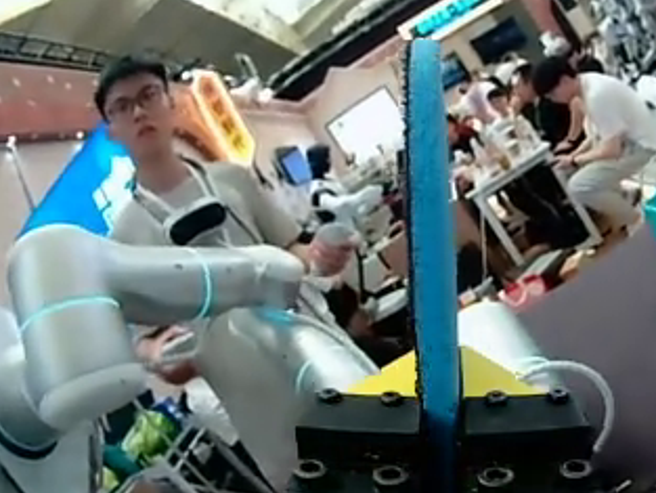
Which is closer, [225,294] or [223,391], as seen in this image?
[225,294]

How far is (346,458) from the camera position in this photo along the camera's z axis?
81 millimetres

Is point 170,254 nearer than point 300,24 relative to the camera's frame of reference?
Yes

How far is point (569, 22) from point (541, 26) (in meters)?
0.47

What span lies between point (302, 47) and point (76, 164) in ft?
22.53

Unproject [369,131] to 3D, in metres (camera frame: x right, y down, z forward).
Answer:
(0.669, -1.912, 7.159)

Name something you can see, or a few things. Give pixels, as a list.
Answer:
- insole (424, 194)

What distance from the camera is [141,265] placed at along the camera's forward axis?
50.0 centimetres

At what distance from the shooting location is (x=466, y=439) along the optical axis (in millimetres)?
76

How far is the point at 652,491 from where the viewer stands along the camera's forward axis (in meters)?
0.24

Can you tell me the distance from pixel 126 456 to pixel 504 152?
2.66 metres

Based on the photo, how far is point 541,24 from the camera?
19.210 ft

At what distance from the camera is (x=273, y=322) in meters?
0.70

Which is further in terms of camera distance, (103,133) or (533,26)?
(533,26)

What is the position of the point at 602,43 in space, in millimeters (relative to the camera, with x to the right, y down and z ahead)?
(3241, -2459, 4161)

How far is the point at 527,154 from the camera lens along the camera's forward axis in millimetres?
2360

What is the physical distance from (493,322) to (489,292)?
6.431ft

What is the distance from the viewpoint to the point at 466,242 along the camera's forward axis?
264.9cm
